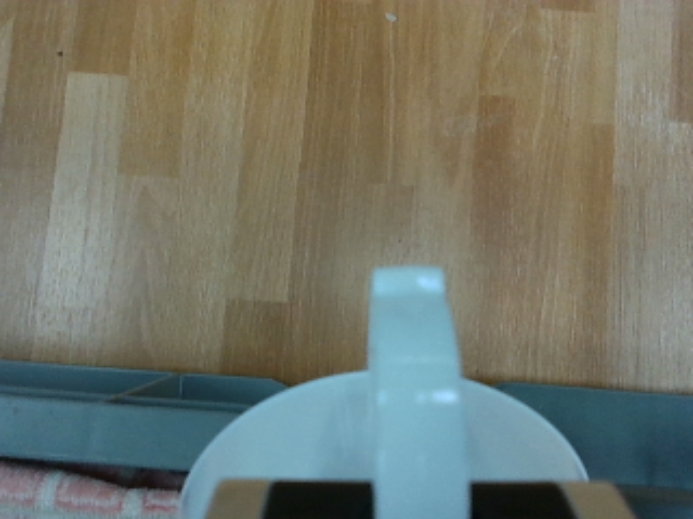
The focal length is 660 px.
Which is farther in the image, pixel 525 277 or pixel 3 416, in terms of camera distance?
pixel 525 277

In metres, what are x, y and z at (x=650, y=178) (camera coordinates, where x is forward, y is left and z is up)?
(0.315, -0.138, 0.038)

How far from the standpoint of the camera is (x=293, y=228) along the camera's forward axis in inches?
11.92

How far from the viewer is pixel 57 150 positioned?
0.300 meters

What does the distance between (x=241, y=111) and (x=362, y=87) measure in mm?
58

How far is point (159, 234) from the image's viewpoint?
0.299 m

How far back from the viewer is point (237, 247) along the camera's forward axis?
0.300 m

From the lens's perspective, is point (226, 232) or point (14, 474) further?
point (226, 232)

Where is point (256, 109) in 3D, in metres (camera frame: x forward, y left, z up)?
(0.308, 0.047, 0.069)

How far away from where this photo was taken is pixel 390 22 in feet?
1.035

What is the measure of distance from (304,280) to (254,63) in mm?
104

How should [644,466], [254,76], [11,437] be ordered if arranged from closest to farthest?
[11,437]
[644,466]
[254,76]

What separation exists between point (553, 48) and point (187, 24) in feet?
0.568

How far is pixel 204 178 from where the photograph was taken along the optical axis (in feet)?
0.994

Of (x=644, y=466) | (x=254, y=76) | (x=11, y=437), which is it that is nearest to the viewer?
(x=11, y=437)

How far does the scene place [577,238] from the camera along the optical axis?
1.017ft

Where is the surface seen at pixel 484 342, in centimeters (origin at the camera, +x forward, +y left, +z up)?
(30.2, -5.8, -3.9)

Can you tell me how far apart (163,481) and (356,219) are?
0.157 m

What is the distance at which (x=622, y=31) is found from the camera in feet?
1.056

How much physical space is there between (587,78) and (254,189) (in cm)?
16.7

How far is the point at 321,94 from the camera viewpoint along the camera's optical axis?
310 mm
